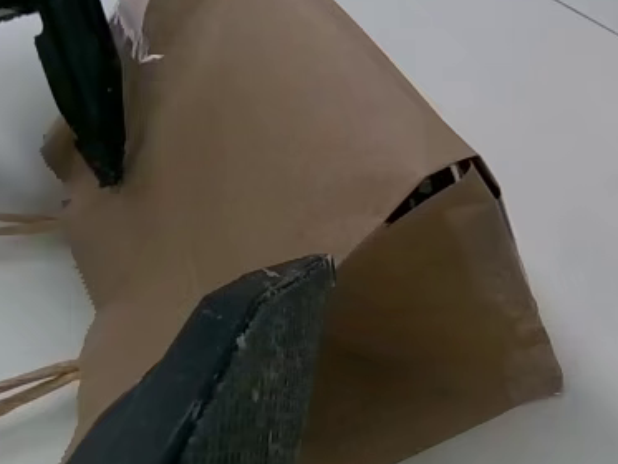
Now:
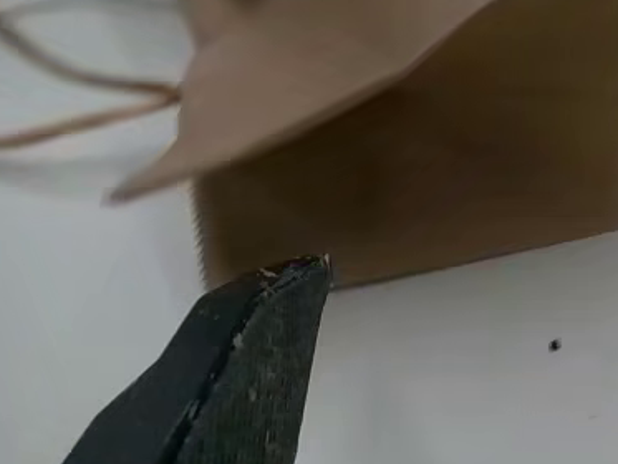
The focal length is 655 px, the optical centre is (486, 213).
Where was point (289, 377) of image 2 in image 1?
on the gripper
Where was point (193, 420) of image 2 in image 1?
on the gripper
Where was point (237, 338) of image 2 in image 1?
on the gripper
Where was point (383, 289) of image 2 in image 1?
out of view
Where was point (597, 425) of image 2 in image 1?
out of view
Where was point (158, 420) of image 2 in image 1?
on the gripper
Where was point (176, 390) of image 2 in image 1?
on the gripper
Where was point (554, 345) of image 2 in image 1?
out of view
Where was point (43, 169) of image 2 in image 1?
out of view
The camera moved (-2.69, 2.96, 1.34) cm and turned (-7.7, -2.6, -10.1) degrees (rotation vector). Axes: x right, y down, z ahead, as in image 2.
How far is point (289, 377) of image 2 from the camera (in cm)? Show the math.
In image 1: it moves with the camera, so can't triangulate
Depth ≈ 8.4 cm
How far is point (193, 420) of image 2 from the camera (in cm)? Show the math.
In image 1: it moves with the camera, so can't triangulate
Depth ≈ 5.9 cm
